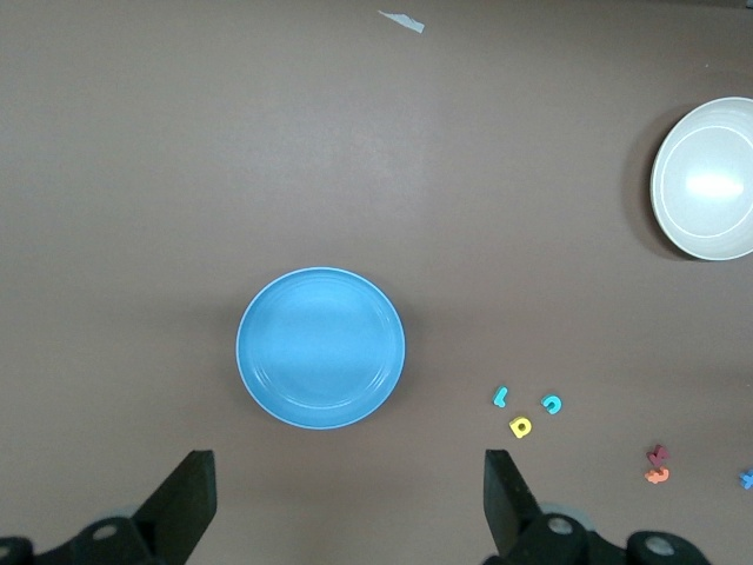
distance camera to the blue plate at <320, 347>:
56.1 centimeters
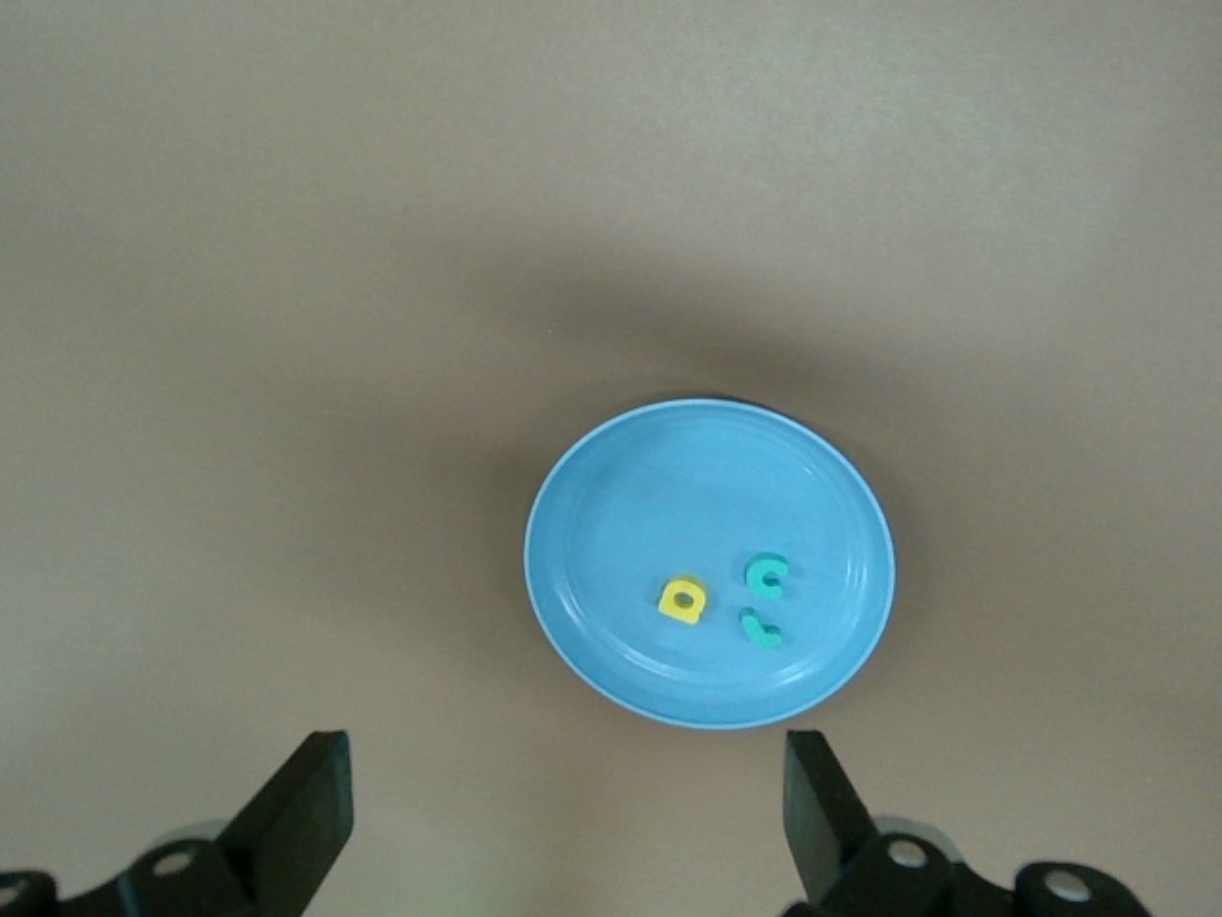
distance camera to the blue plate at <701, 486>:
40.0 centimeters
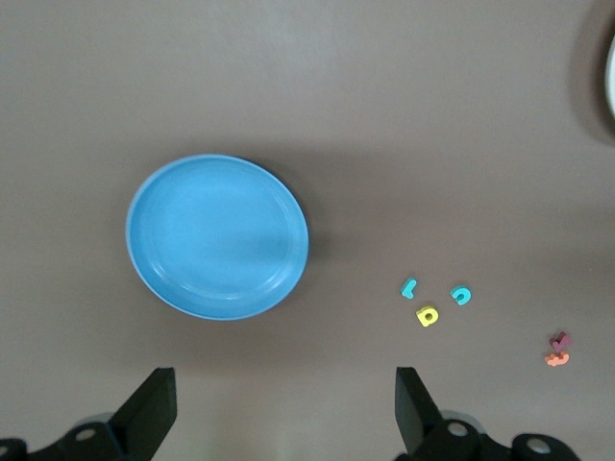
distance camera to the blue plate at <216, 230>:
43.2 centimeters
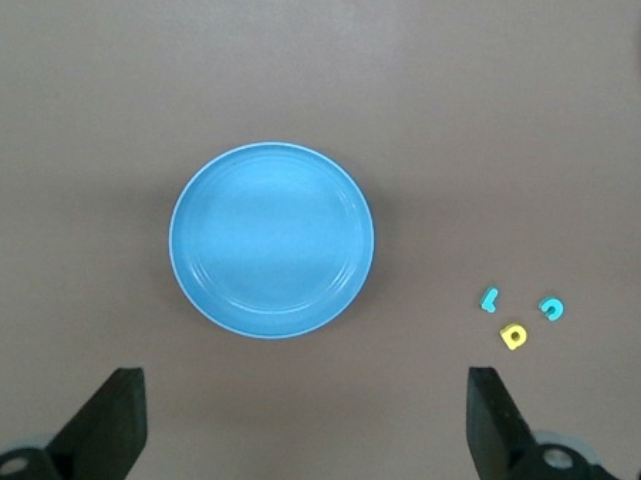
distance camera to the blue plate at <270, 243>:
55.9 centimeters
